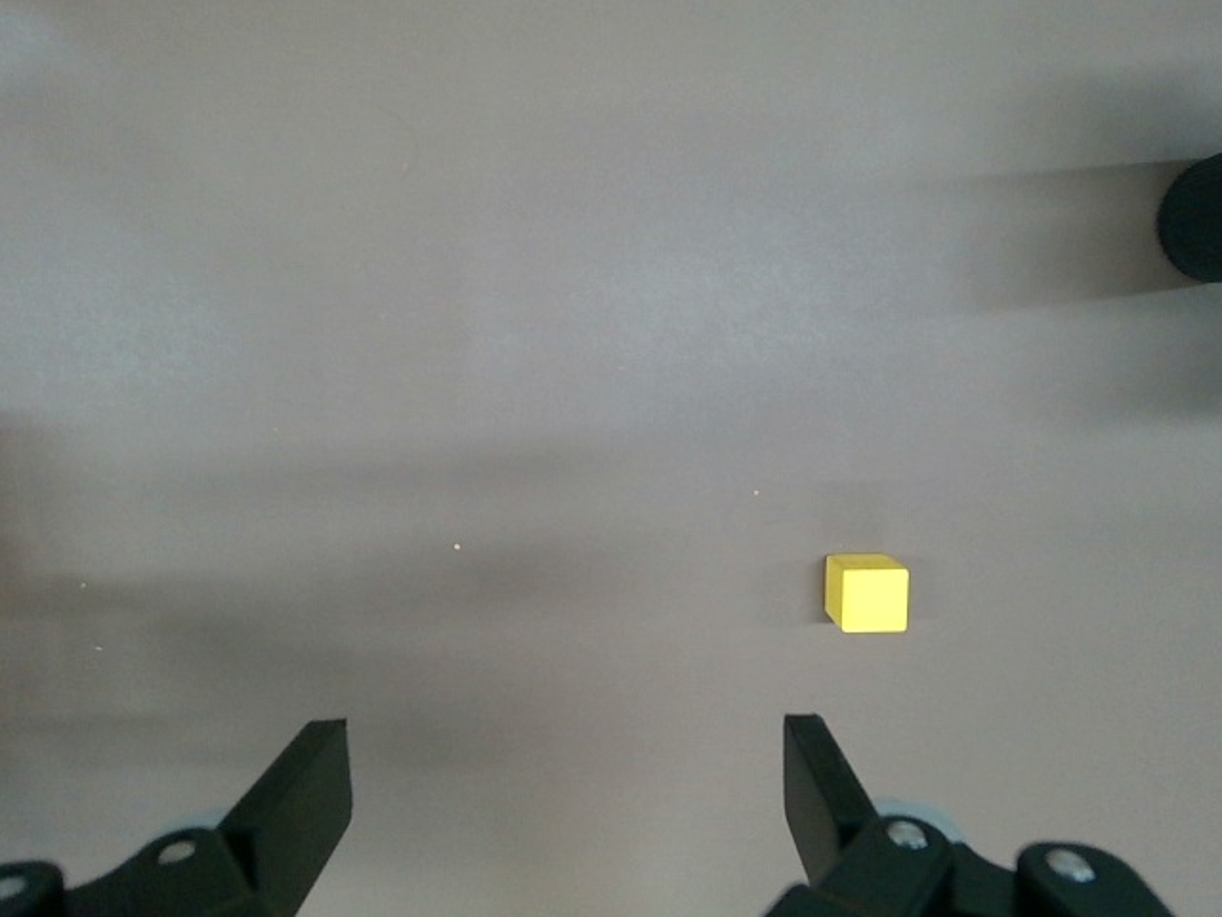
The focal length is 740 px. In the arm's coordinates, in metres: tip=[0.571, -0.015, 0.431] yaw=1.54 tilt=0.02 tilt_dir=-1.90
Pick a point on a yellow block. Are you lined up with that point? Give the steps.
Yellow block: pixel (867, 583)
Where the gripper would land: (609, 476)
Gap right in the image ≈ 0.196 m
Gap up in the image ≈ -0.078 m
Image right, in the arm's axes = (cos(yaw), sin(yaw)) = (cos(1.54), sin(1.54)) = (0.031, 1.000)
Image up, in the arm's axes = (-sin(yaw), cos(yaw)) = (-1.000, 0.031)
Move = gap right × image right + gap up × image up = 0.196 × (0.031, 1.000) + (-0.078) × (-1.000, 0.031) = (0.084, 0.194) m
Target = tip + move = (0.571, -0.015) + (0.084, 0.194) = (0.655, 0.179) m
Distance to move = √(0.084² + 0.194²) = 0.211 m
Lined up (within 0.02 m)? 0.211 ≥ 0.02, so no
